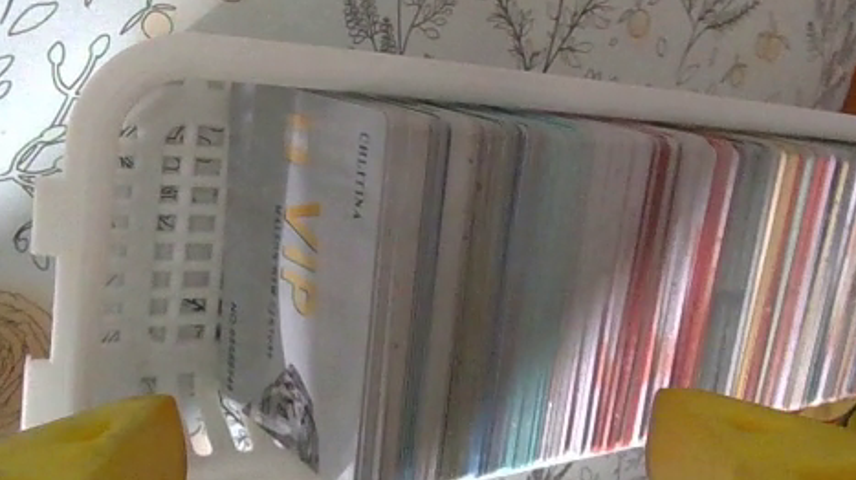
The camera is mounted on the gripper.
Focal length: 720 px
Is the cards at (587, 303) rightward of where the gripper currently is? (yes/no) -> yes
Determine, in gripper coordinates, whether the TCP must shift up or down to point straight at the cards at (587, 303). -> down
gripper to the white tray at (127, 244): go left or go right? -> left
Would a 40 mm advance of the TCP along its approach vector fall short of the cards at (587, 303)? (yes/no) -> yes
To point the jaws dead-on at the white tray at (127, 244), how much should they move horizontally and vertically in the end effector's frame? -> left by 69 mm; down by 21 mm
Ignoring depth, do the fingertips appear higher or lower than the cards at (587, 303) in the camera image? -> lower
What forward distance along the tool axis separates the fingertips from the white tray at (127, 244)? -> 78 mm
